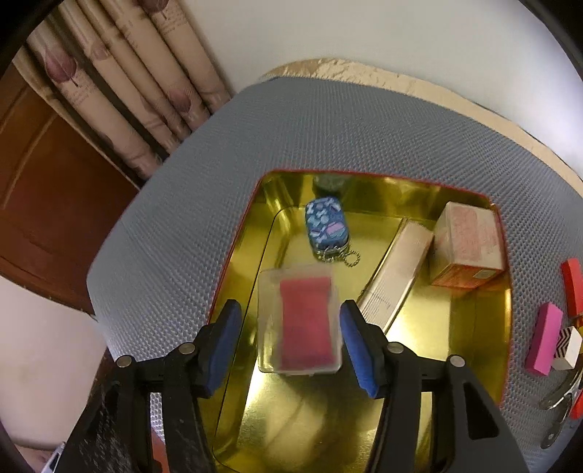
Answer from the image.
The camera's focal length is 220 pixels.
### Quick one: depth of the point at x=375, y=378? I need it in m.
Looks like 0.063 m.

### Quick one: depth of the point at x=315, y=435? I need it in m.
Looks like 0.114 m.

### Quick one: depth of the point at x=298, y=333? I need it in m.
Looks like 0.129 m.

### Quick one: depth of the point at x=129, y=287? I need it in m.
Looks like 0.209 m.

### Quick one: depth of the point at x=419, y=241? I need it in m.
Looks like 0.135 m.

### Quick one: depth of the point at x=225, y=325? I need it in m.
Looks like 0.089 m.

